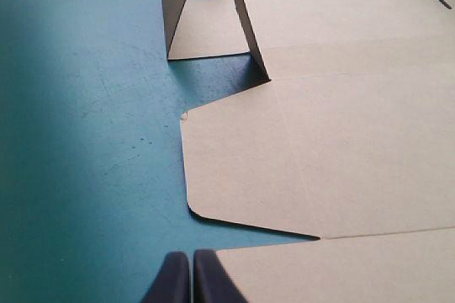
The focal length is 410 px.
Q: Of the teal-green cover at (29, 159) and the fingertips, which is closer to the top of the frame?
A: The teal-green cover at (29, 159) is closer to the top edge than the fingertips.
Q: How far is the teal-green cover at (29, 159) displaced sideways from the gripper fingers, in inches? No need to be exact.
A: Estimate: 6 inches left.
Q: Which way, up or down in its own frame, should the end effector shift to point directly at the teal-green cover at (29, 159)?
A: Move the gripper down.
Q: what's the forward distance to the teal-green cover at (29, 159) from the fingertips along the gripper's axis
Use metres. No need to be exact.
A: Still 0.28 metres.
